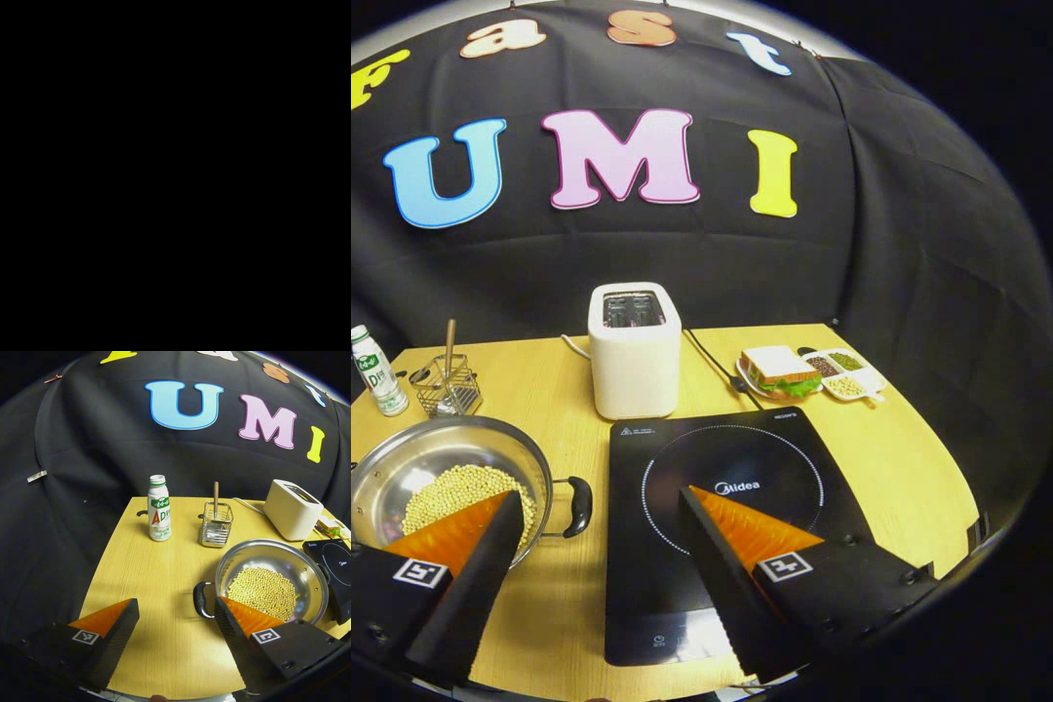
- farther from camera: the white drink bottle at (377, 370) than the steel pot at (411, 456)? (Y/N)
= Y.
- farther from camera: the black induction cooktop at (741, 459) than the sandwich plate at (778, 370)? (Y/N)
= N.
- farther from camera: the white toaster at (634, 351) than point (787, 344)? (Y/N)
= N.
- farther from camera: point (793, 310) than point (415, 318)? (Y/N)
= Y.
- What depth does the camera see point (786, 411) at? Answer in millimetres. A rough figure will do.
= 444
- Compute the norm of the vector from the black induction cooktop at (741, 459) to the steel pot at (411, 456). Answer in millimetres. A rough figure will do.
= 428
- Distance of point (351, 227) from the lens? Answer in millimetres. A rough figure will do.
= 354
